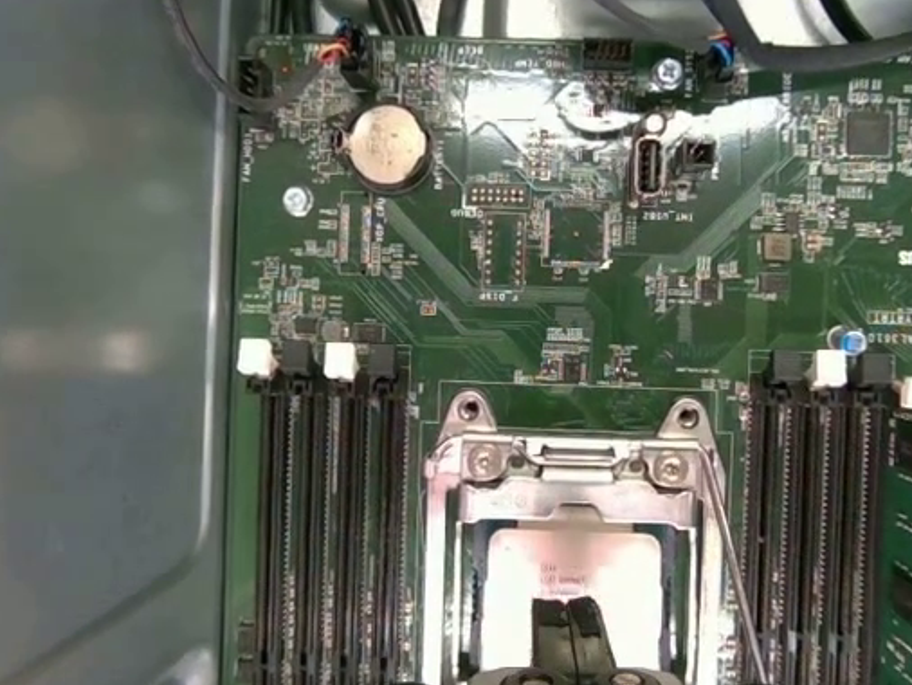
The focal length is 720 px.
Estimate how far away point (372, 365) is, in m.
0.17
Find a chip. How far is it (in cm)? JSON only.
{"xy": [869, 127], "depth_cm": 18.1}
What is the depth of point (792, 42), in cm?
19.5
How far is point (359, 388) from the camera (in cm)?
17.7
